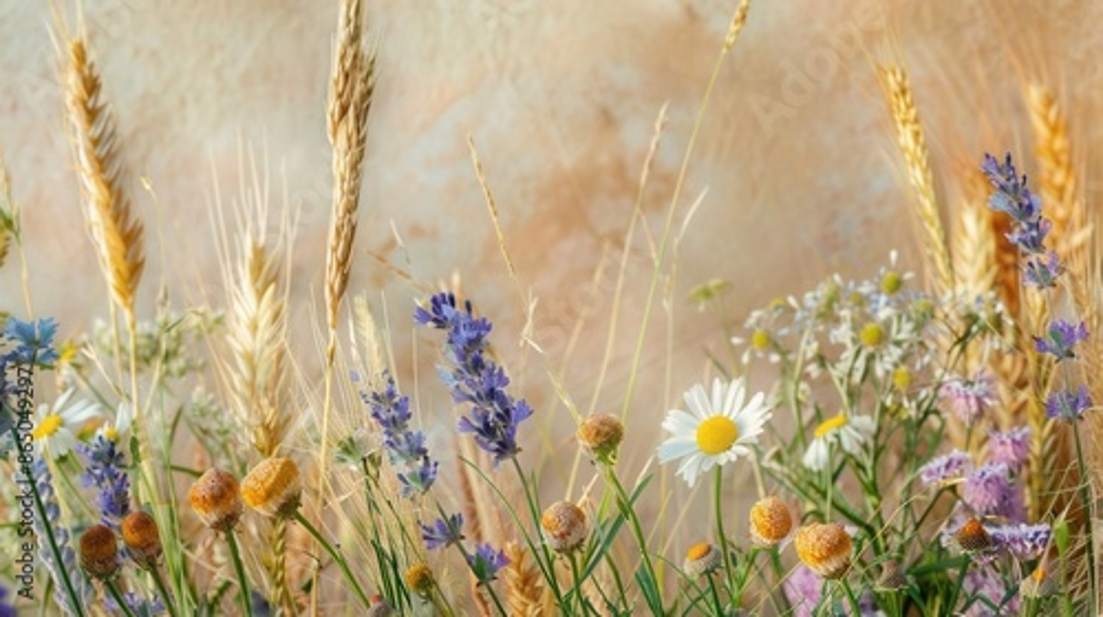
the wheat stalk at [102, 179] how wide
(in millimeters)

14 millimeters.

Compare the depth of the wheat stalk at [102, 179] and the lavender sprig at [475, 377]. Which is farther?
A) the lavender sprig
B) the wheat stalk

B

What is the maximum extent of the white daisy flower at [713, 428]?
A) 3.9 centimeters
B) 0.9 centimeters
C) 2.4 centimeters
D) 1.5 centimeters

A

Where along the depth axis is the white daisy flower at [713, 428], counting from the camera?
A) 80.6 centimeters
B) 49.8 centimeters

A

